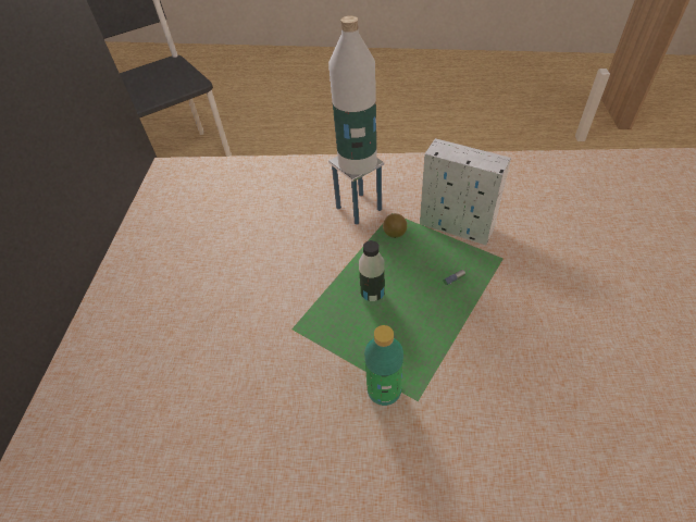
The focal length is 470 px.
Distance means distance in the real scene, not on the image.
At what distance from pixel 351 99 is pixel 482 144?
1.829 meters

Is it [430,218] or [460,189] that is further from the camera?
[430,218]

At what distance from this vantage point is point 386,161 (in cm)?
129.5

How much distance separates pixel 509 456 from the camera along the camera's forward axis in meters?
0.766

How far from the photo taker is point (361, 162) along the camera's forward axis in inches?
39.92

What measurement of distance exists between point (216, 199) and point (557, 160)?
0.912 m

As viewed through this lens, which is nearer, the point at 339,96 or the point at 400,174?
the point at 339,96

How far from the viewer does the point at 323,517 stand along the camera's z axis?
727 millimetres

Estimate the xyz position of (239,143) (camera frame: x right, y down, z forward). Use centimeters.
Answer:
(-61.1, -66.9, 268.8)

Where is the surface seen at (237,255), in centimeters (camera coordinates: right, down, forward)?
(-25.5, -1.4, 110.0)

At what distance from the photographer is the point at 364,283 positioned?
932 mm

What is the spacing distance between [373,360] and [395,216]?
16.66 inches

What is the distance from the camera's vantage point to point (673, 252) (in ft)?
3.350

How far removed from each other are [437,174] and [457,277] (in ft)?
0.735

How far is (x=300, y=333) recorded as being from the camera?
94.8 cm

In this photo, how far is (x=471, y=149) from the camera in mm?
973

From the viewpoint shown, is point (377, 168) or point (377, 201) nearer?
point (377, 168)
